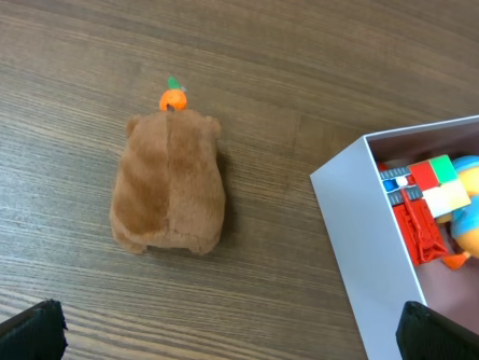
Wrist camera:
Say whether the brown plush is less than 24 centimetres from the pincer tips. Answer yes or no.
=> yes
